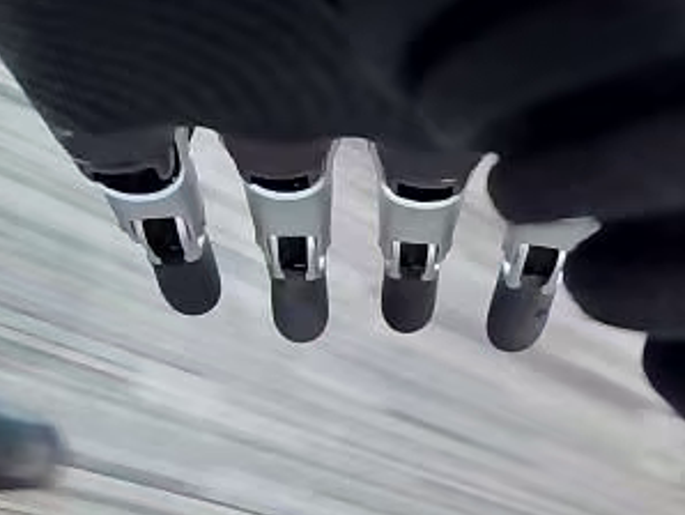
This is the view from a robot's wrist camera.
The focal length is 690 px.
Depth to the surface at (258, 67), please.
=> 86 millimeters.
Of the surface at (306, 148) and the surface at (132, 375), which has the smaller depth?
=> The surface at (306, 148).
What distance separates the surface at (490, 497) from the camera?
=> 731 millimeters.
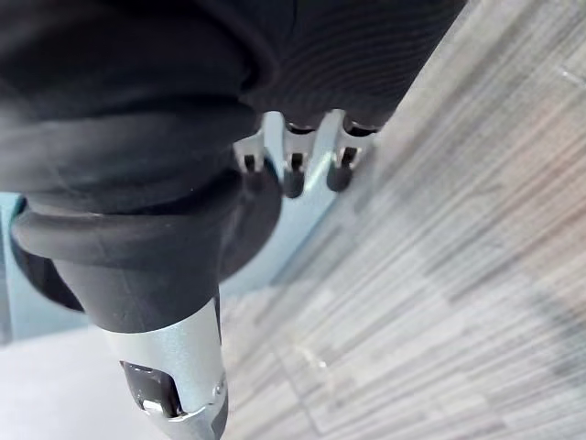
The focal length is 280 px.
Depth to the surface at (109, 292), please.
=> 61 millimeters.
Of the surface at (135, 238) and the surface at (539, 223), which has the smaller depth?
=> The surface at (135, 238).
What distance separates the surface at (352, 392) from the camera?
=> 824 millimeters.
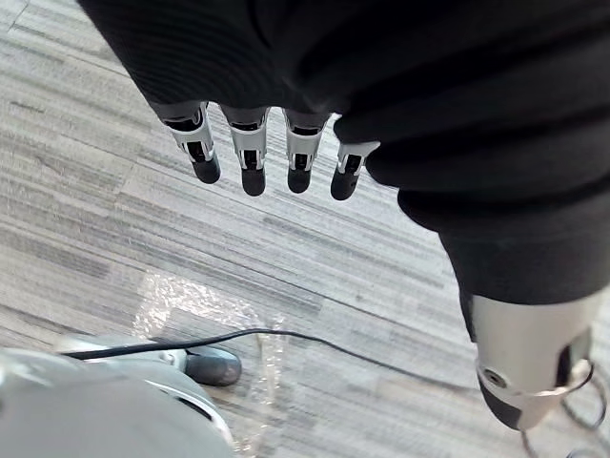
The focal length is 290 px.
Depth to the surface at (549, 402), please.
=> 95 millimeters.
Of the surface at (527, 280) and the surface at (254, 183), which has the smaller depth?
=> The surface at (527, 280).
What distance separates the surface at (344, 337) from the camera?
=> 609 millimeters.
